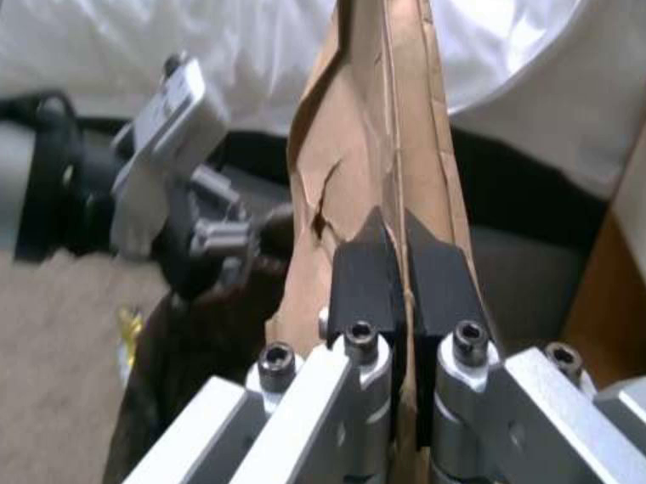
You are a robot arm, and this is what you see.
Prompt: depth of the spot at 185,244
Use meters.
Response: approx. 0.306 m

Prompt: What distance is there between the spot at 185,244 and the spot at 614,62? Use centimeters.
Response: approx. 59.4 cm

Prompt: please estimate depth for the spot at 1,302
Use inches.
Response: approx. 34.6 in

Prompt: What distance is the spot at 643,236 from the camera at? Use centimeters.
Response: approx. 53.1 cm

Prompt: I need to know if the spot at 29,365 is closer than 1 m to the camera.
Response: yes

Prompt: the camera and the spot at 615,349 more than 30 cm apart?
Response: yes

